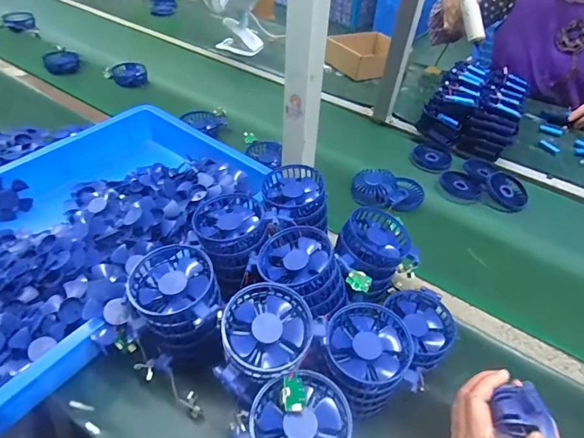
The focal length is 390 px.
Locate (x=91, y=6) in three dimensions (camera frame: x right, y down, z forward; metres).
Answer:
(-0.703, -0.744, 1.370)

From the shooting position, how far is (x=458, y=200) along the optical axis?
766mm

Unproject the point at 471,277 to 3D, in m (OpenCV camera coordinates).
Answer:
(0.366, 0.120, 0.799)

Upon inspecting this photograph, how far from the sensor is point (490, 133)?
85.3cm

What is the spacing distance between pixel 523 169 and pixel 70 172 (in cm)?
90.8

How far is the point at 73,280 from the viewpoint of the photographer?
502 mm

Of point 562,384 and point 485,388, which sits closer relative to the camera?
point 485,388

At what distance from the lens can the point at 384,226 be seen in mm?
545

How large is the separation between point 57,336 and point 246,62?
3.078 feet

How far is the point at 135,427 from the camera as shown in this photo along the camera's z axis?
464 millimetres

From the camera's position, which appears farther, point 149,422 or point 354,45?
point 354,45

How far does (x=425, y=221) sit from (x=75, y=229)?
60.9cm

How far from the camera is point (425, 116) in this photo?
2.939 ft

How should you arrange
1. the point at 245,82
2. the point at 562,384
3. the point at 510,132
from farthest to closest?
the point at 245,82 → the point at 510,132 → the point at 562,384

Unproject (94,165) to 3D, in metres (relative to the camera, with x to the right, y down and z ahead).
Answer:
(-0.363, -0.099, 0.720)

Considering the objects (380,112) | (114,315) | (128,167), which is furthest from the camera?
(380,112)

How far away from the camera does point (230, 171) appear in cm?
62.8

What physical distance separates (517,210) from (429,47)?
2.344ft

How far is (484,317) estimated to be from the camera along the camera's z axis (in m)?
0.569

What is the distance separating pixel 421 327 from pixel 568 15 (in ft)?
3.174

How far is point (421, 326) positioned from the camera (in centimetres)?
48.7

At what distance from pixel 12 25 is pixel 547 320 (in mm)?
1605

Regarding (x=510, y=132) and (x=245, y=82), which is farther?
(x=245, y=82)
